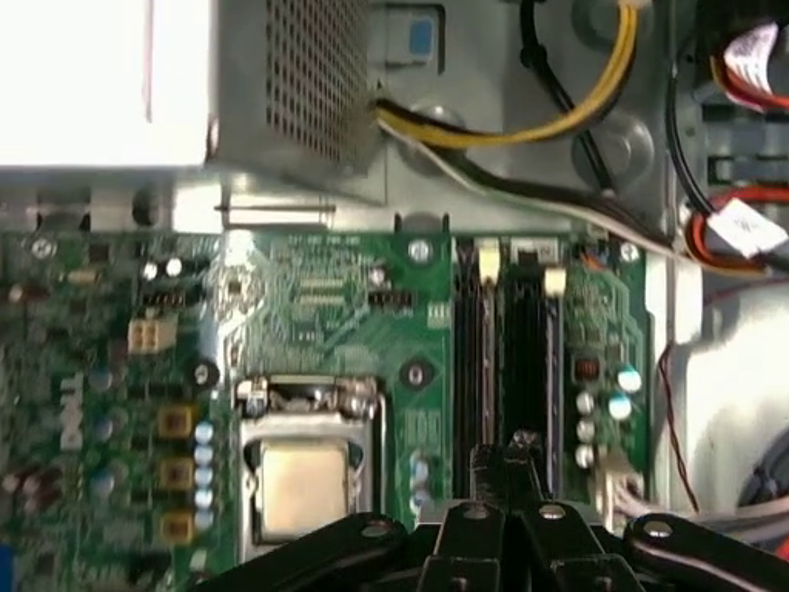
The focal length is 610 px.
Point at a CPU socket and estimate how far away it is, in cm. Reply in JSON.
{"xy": [310, 429], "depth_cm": 20.9}
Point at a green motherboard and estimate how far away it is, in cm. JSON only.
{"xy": [161, 375], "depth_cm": 21.4}
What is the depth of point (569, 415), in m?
0.205
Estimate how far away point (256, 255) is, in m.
0.215
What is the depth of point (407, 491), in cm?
21.3
